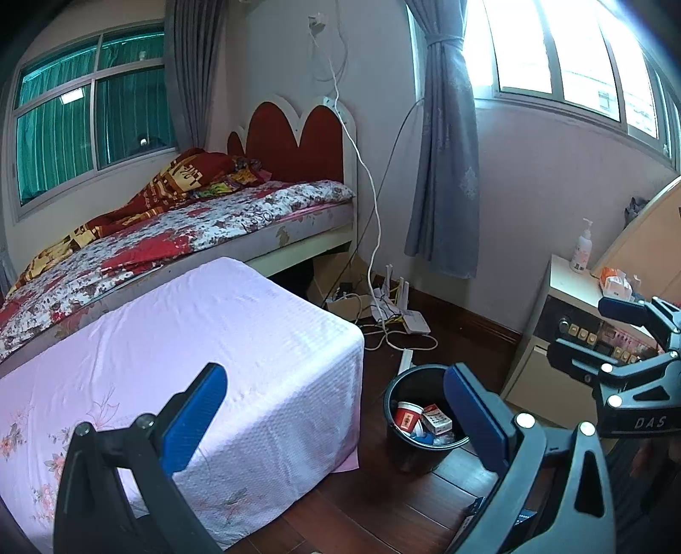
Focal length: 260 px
The pink-covered bench located at x=179, y=341 vs pixel x=321, y=172, which is nearer the lens?
Answer:
pink-covered bench located at x=179, y=341
The red cup located at x=407, y=416 vs pixel x=290, y=90, which is nearer the lens?
Answer:
red cup located at x=407, y=416
Pixel x=321, y=463 vs pixel x=234, y=191, which is nearer the lens?
Answer:
pixel x=321, y=463
Pixel x=287, y=106 vs pixel x=535, y=273, which is nearer the lens?
Answer:
pixel x=535, y=273
